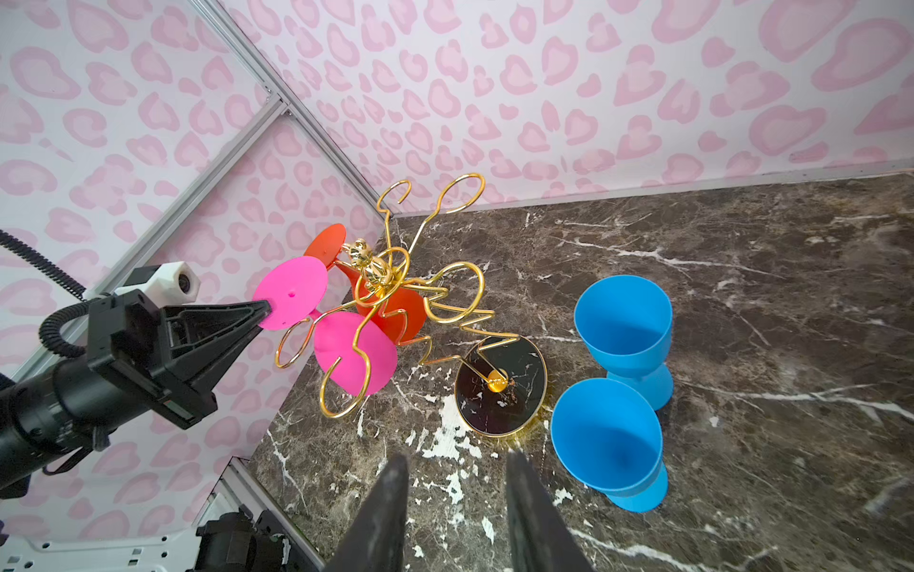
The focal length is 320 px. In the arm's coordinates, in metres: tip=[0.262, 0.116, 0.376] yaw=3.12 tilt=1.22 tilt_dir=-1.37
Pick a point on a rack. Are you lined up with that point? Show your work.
Rack: pixel (524, 370)
Going straight down, the gripper lands at: (629, 548)
Error right in the image: about -0.081 m
Error up in the image: about 0.200 m
Image right, in the arm's axes = (cos(yaw), sin(yaw)) = (cos(3.12), sin(3.12)) = (-1.000, 0.022)
Image up, in the arm's axes = (-sin(yaw), cos(yaw)) = (-0.022, -1.000)
Move = error right * image right + error up * image up = -0.081 * (-1.000, 0.022) + 0.200 * (-0.022, -1.000) = (0.077, -0.202) m
New position = tip + move = (0.262, 0.116) + (0.077, -0.202) = (0.339, -0.086) m
Length of the move = sqrt(0.077^2 + (-0.202)^2) = 0.216 m
Lined up (within 0.02 m)? 0.216 >= 0.02, so no
